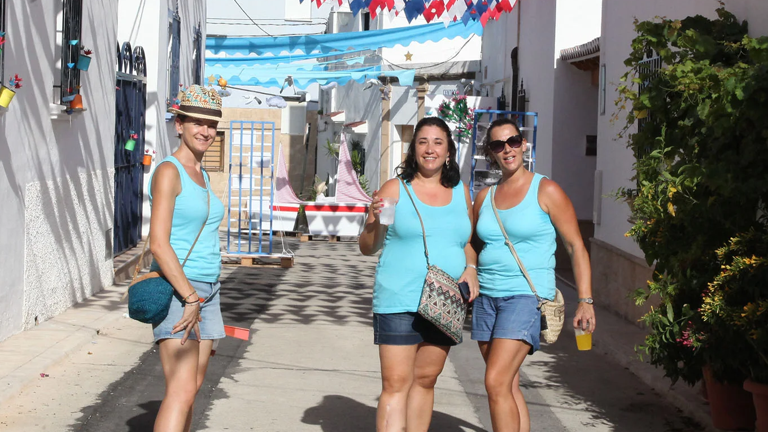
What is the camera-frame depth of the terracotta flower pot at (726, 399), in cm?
657.4
